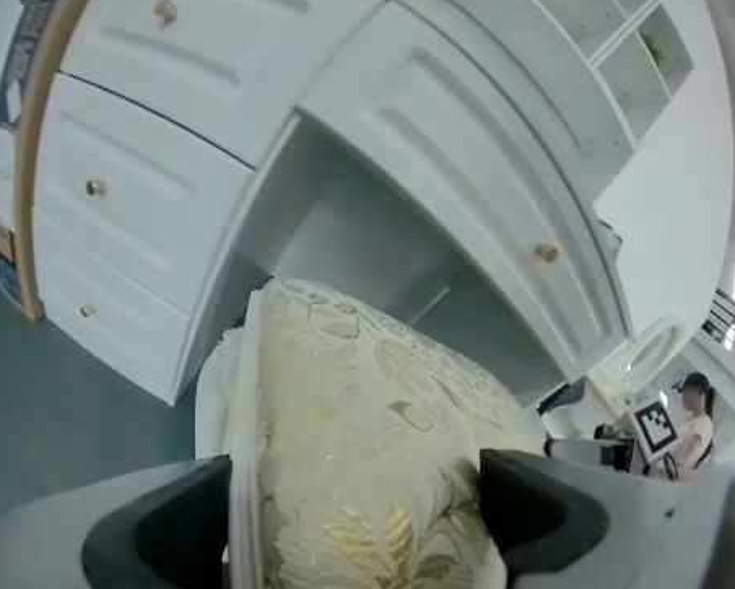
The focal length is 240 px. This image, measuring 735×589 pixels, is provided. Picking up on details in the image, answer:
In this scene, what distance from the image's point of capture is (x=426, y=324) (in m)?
0.956

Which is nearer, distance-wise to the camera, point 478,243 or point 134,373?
point 478,243

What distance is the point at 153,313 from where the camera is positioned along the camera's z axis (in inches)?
11.88

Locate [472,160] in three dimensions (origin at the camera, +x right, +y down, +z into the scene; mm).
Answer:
(107, -140, 233)

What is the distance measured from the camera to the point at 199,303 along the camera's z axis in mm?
302

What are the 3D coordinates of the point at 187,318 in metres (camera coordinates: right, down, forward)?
(-0.263, 0.027, 0.309)

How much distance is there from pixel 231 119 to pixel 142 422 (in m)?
0.554

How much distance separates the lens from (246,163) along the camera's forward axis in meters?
0.231

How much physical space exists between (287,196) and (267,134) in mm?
171

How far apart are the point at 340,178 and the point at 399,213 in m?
0.226

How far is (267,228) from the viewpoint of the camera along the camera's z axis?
40.8 centimetres

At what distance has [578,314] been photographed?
0.314 meters

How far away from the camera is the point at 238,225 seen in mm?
267

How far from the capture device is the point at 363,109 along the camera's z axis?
21.2cm

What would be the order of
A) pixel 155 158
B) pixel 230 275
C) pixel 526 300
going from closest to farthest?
pixel 155 158 → pixel 526 300 → pixel 230 275

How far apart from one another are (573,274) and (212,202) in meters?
0.460

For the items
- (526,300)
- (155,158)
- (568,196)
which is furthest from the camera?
(526,300)

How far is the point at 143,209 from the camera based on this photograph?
23.7 centimetres

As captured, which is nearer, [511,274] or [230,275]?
[511,274]

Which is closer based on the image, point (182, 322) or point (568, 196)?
point (568, 196)

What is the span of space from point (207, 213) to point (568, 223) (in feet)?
1.401

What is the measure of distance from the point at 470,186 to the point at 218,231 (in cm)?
28.3

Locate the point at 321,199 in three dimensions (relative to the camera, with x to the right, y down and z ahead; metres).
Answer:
(-0.152, -0.322, 0.805)
